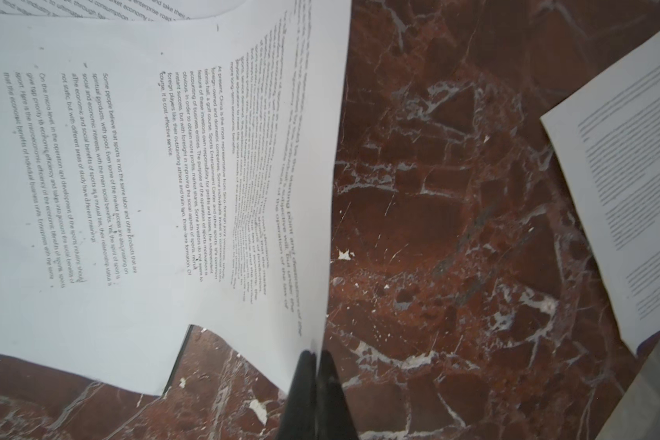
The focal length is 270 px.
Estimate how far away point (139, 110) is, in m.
0.19
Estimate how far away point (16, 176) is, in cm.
18.5
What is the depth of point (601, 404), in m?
0.32
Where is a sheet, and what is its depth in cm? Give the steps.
Pixel: (140, 150)
Edge pixels: (148, 22), (148, 393)
Apparent span = 393 − 22 = 371 px
Real span ≈ 27.0 cm
Distance from the camera = focal length × real span / apparent span = 270 × 27.0 / 371 = 19.6 cm
